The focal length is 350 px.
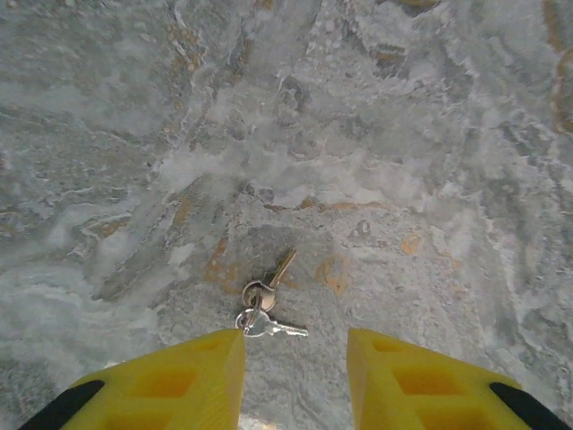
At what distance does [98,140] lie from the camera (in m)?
0.13

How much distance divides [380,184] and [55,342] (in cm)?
14.6

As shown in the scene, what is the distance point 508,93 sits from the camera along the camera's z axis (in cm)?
13.7

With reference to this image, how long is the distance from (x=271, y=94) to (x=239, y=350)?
0.297 ft

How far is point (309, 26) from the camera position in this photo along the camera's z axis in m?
0.13

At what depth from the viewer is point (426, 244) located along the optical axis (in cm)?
14.6

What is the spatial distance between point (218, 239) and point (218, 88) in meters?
0.06

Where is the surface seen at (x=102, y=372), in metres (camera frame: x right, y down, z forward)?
(-0.037, 0.031, 0.068)

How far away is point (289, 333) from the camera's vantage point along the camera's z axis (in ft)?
0.48

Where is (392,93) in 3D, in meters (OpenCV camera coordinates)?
(0.039, -0.047, 0.134)

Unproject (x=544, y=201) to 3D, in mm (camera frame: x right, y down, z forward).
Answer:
(107, -6, 146)

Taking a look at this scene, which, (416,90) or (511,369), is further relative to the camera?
(511,369)

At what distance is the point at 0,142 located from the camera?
0.13 meters

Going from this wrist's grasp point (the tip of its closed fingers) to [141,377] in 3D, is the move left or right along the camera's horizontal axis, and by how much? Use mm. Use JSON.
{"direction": "left", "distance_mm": 30}

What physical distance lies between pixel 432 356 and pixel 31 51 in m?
0.16

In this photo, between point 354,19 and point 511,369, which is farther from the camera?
point 511,369

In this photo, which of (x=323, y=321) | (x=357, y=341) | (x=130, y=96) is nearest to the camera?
(x=357, y=341)

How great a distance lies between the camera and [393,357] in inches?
2.84

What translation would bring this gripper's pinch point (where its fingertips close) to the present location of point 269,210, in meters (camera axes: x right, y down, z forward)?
(-0.010, -0.037, 0.045)

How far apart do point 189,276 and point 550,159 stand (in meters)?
0.15

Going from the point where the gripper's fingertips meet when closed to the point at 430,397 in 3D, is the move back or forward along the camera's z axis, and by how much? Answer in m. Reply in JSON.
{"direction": "back", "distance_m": 0.034}

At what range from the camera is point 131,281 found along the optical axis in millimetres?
139

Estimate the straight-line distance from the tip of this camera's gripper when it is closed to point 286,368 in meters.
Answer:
0.07

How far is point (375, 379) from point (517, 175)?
0.394 feet

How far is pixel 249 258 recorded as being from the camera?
141mm

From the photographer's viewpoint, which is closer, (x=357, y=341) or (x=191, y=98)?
(x=357, y=341)

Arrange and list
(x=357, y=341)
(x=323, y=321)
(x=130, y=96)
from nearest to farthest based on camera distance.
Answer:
(x=357, y=341), (x=130, y=96), (x=323, y=321)
